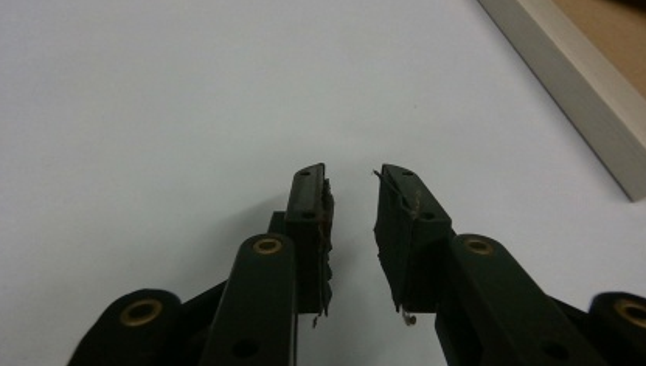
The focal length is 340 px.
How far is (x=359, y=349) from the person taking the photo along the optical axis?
0.11 metres

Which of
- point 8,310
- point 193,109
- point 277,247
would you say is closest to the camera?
point 277,247

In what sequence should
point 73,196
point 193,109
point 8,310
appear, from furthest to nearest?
point 193,109
point 73,196
point 8,310

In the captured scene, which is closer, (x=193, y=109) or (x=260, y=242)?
(x=260, y=242)

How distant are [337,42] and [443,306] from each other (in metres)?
0.16

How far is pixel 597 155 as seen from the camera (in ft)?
0.55

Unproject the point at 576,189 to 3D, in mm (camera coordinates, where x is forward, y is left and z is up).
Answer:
(155, -117, -3)

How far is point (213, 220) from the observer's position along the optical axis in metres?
0.13

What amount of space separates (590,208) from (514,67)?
0.294ft

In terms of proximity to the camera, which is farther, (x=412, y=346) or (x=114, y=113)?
(x=114, y=113)

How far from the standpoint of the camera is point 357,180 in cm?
14.7

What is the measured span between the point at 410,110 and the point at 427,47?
2.07 inches

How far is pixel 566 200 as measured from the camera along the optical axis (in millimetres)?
151

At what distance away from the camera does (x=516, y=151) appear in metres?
0.16

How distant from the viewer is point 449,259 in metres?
0.07

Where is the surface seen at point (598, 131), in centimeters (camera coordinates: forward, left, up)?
(17.0, -14.0, 2.6)

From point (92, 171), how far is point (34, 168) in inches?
0.89

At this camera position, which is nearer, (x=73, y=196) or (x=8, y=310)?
(x=8, y=310)

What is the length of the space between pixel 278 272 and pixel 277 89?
0.411ft

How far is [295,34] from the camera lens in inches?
7.53

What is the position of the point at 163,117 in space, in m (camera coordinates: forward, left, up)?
(0.155, 0.074, 0.030)

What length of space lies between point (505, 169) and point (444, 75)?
2.47 inches

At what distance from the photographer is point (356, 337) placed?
0.12 metres
